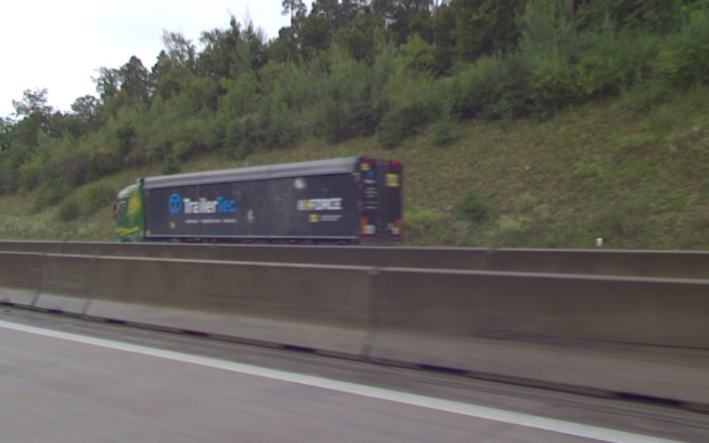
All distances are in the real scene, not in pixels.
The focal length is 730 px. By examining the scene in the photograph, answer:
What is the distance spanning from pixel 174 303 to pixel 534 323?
5.56 m

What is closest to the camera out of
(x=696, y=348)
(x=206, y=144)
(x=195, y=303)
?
(x=696, y=348)

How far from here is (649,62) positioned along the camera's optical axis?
38545 mm

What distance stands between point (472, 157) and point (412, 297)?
32846 millimetres

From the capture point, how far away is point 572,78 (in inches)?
1560

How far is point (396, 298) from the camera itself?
7.90m

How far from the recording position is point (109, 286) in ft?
38.0

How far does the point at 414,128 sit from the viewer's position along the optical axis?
46.7 metres

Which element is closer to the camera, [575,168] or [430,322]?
[430,322]

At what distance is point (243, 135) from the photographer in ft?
189

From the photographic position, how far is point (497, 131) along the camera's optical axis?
41036 millimetres

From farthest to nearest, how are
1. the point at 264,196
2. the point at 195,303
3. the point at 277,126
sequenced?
the point at 277,126, the point at 264,196, the point at 195,303

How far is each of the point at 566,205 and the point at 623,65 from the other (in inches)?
436

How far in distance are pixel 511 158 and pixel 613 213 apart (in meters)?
8.40

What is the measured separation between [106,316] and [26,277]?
316 cm

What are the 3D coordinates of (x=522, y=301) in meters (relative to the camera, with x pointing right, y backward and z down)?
(1.60, -7.04, 0.74)

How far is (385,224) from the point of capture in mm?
25001

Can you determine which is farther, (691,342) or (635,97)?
(635,97)

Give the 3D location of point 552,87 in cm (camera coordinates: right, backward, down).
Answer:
(1066, -3985, -706)

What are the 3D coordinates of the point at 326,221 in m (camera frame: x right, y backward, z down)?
(-1.06, -26.90, -0.02)

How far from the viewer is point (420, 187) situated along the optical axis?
2528cm

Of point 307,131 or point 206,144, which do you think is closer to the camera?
point 307,131

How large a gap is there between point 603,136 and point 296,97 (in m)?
39.5
